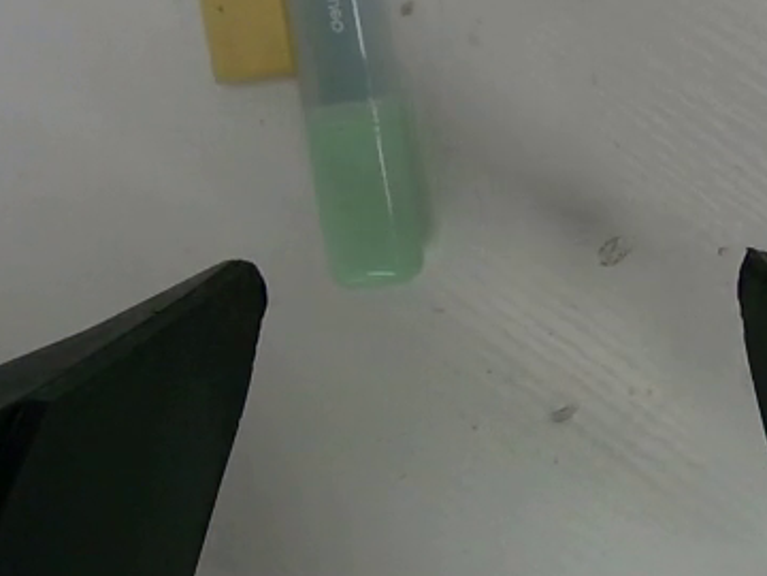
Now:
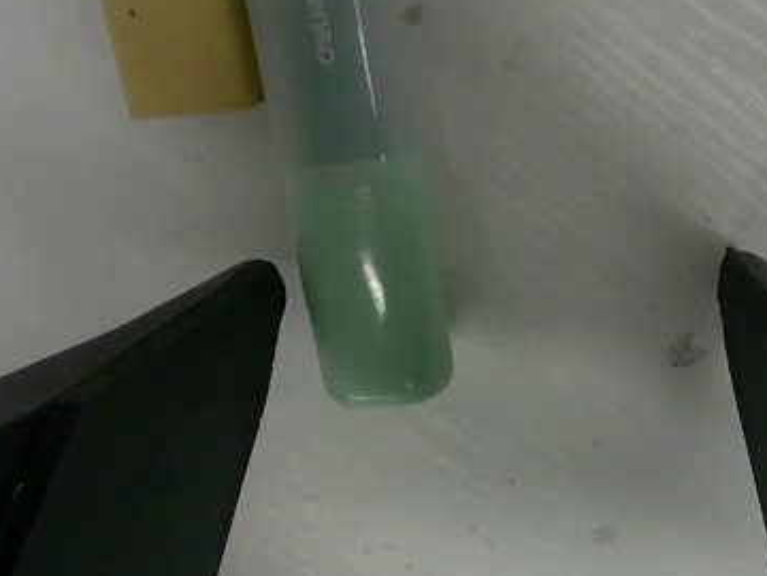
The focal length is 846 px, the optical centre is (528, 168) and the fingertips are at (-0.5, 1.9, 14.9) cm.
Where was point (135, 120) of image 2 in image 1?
[218, 85]
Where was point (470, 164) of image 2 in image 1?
[442, 110]
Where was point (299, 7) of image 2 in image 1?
out of view
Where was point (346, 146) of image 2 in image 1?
[345, 90]
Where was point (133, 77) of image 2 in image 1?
[218, 53]
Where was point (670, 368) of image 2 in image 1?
[600, 267]
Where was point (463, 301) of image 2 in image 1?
[439, 213]
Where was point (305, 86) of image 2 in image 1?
[322, 49]
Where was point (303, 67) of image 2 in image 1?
[321, 36]
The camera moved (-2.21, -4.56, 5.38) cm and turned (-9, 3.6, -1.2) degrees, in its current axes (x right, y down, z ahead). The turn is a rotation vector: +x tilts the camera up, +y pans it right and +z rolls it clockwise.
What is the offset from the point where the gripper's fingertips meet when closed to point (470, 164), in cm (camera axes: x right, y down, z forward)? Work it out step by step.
Same point in image 1: (442, 110)
Lens distortion: small
With the camera's turn undone = (442, 110) rotated by (9, -3.6, 1.2) degrees = (388, -30)
Shift in y = -30 − 164 = -194 px
Pixels from centre = -30 − 168 = -198 px
Depth = (focal length × move down − pixels from centre × move ahead) ÷ shift = (846 × (-4.56) − (-198) × 5.38) ÷ (-194) = (-3857.76 − (-1065.24)) ÷ (-194) = -2792.52 ÷ (-194) = 14.4 cm
Right of the camera = (x − centre x) × depth ÷ focal length = (470 − 528) × 14.4 ÷ 846 = -1.0 cm
Down from the camera = (y − centre y) × depth ÷ focal length = (164 − 168) × 14.4 ÷ 846 = -0.1 cm
Offset = (right, down, depth) − fingertips = (-1.0, -0.1, 14.4) − (-0.5, 1.9, 14.9) = (-0.5, -2.0, -0.5) cm
Is that point where the fingertips would close? maybe
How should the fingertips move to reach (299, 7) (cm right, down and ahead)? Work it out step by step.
Same point in image 1: out of view, so can't triangulate
Estimated depth ≈ 13.4 cm
Right of the camera = (x − centre x) × depth ÷ focal length = (299 − 528) × 13.4 ÷ 846 = -3.6 cm
Down from the camera = (y − centre y) × depth ÷ focal length = (7 − 168) × 13.4 ÷ 846 = -2.6 cm
Offset = (right, down, depth) − fingertips = (-3.6, -2.6, 13.4) − (-0.5, 1.9, 14.9) = (-3.1, -4.5, -1.5) cm
Is that point where the fingertips would close? no
